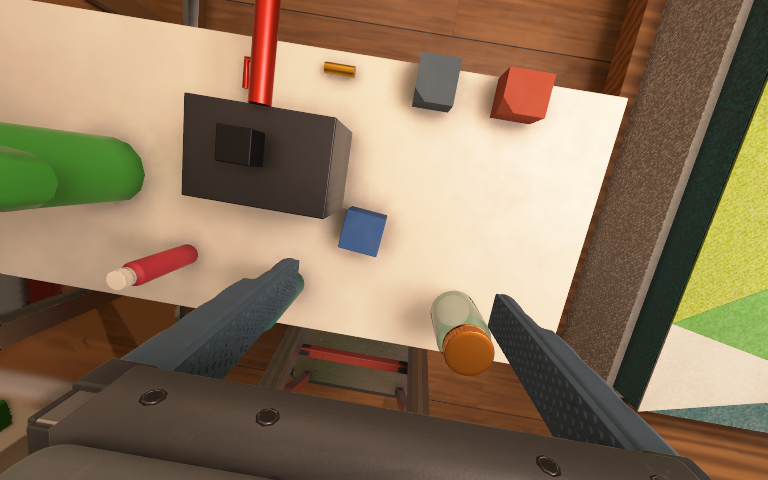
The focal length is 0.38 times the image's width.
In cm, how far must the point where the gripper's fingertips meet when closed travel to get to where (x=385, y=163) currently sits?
32.0

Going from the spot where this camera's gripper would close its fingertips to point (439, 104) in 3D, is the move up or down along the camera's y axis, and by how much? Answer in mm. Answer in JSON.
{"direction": "up", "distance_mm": 220}

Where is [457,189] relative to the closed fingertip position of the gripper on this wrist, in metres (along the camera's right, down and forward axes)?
(0.108, -0.114, 0.282)

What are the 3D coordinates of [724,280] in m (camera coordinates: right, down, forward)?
(0.791, 0.094, 0.721)

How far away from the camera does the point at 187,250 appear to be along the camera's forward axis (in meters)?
0.508

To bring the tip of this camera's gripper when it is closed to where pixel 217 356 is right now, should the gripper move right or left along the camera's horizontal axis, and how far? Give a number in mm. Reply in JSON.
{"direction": "left", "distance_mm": 67}

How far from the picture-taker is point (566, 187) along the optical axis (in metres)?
0.479

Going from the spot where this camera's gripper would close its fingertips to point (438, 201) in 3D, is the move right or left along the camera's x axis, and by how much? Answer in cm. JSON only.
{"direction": "right", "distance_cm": 8.0}

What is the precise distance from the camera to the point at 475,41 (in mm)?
1161

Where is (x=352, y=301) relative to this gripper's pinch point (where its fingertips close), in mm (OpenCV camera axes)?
(-61, 71, 329)

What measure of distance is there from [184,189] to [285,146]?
0.139 meters

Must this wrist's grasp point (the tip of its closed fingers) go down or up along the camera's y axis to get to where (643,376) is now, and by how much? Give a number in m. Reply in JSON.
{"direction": "down", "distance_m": 0.317}

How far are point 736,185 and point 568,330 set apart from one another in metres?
0.627

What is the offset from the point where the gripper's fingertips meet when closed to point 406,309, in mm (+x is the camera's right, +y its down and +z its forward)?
(32, 84, 327)

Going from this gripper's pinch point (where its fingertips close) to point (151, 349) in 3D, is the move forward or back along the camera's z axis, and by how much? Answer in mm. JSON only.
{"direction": "back", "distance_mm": 111}

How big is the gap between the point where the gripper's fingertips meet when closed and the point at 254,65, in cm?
30.0

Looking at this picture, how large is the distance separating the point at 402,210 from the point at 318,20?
42.10 inches

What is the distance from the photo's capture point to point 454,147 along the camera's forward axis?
1.558ft

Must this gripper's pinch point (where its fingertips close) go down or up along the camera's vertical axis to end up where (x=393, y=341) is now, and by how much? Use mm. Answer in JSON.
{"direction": "down", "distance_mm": 143}

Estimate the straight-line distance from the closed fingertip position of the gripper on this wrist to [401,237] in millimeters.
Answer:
306
